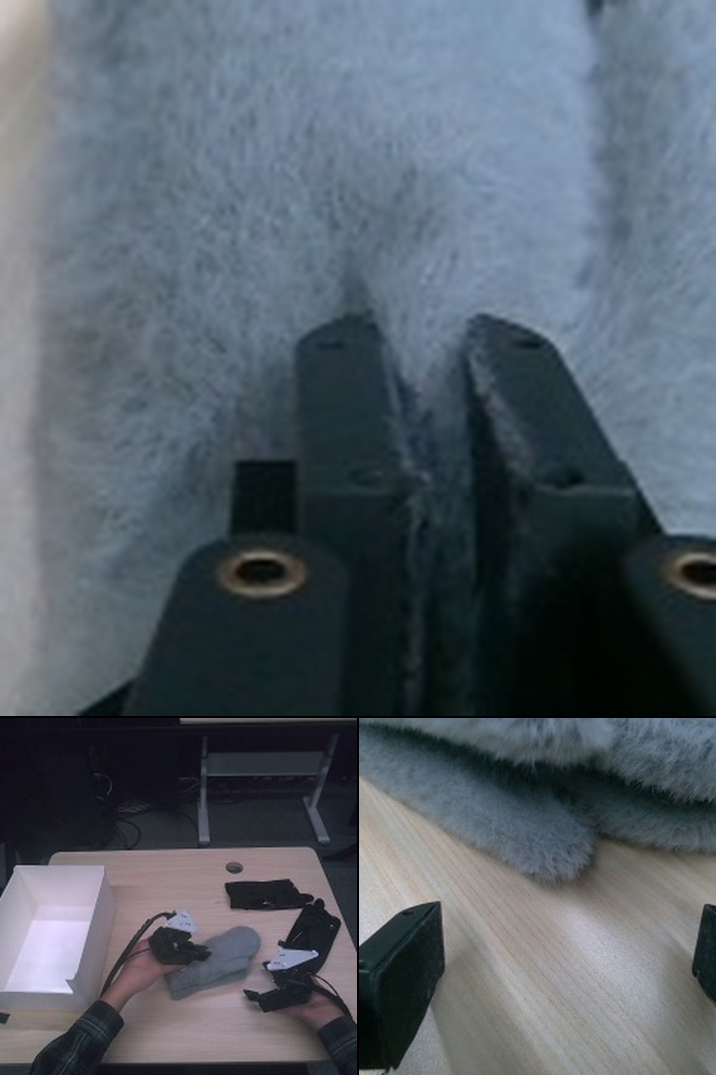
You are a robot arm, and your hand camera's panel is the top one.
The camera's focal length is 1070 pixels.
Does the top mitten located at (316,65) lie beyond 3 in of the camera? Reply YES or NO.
YES
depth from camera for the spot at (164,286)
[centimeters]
~13.9 cm
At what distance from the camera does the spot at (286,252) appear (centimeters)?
~13.5 cm
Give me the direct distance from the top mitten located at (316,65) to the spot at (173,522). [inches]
~2.6 in
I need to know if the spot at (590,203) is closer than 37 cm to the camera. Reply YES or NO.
YES
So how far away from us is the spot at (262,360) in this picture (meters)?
~0.129 m
